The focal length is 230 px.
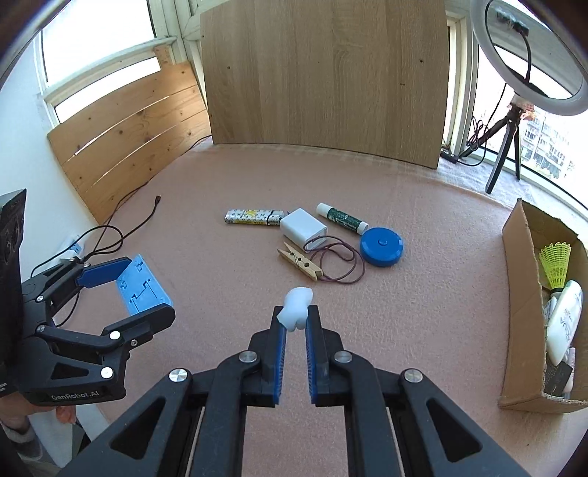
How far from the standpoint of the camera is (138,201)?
41.3 cm

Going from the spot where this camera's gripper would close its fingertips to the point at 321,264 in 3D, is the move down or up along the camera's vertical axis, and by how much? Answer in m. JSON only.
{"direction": "up", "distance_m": 0.025}

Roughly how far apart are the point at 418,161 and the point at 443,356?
0.35m

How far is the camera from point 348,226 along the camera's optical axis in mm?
265

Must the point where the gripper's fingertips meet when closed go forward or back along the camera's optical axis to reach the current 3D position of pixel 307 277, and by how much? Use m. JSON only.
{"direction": "forward", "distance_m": 0.108}

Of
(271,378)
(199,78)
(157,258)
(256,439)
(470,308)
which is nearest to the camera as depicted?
(271,378)

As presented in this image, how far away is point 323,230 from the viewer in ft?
0.83

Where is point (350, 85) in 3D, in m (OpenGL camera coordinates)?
(0.101, 0.311, -0.323)

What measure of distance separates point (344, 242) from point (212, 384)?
20.9cm

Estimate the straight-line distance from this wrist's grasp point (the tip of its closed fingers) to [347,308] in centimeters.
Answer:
9.5

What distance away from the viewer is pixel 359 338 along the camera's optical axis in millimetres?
188

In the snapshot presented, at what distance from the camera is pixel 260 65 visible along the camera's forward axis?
14.06 inches

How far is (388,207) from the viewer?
29.1 cm

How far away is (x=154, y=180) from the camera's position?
0.47 meters

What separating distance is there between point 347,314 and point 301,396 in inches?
3.42

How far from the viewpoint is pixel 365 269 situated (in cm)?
23.4

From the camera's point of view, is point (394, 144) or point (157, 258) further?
point (394, 144)

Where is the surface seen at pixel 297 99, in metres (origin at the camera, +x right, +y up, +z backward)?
(0.003, 0.316, -0.384)

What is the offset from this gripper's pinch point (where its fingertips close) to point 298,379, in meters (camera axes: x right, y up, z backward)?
(0.002, -0.070, -0.043)

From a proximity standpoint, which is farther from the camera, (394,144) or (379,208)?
(394,144)

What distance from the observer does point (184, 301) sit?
0.24m

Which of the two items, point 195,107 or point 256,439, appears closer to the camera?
point 256,439

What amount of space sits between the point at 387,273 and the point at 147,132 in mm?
610

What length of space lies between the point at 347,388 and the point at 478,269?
0.815ft

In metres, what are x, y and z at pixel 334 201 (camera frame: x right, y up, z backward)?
(0.056, 0.075, -0.312)

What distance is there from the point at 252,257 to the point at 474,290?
264 millimetres

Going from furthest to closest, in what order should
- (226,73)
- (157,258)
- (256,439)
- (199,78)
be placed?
(199,78), (226,73), (157,258), (256,439)
